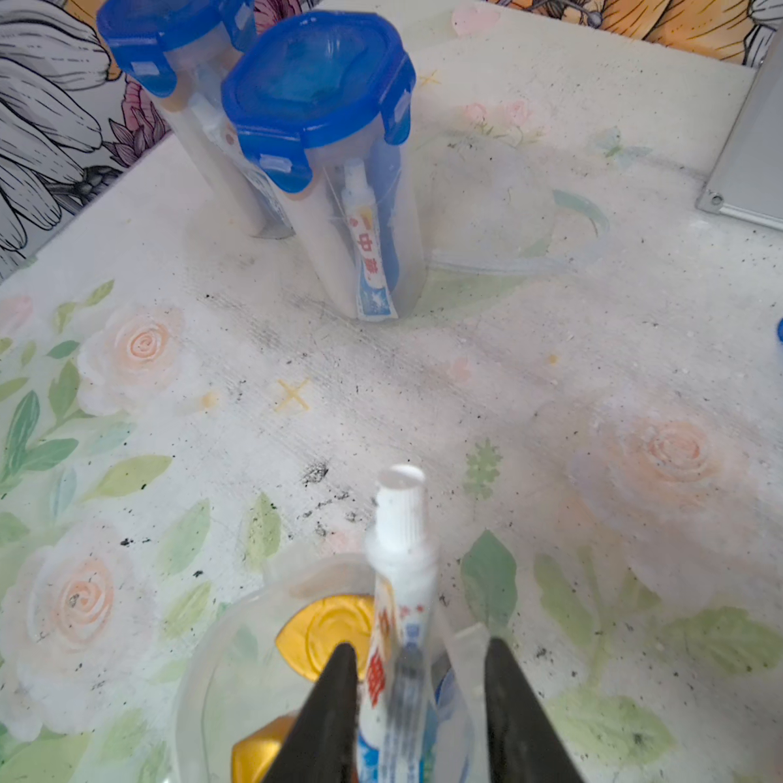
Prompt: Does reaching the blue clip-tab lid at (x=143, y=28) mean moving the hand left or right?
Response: Left

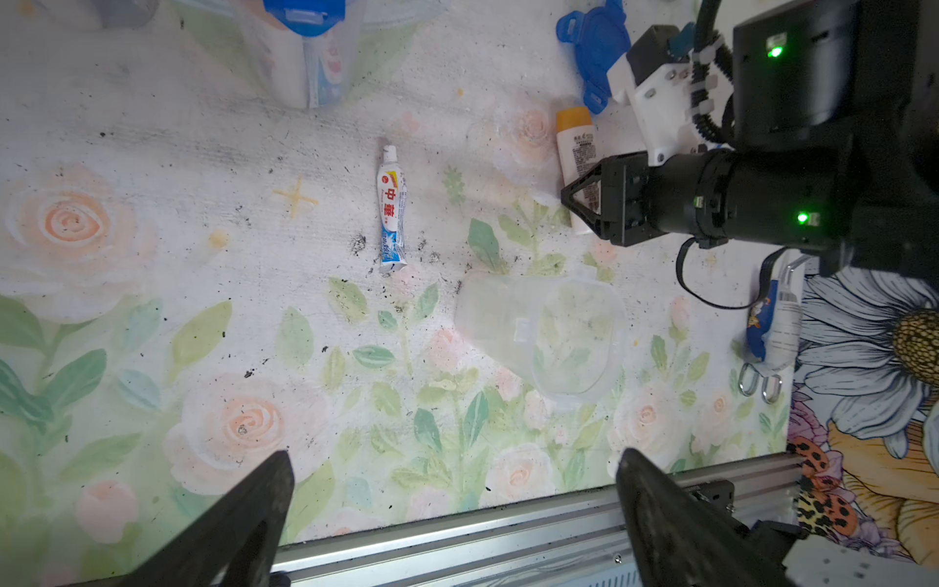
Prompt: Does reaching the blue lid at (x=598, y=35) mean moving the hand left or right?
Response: Right

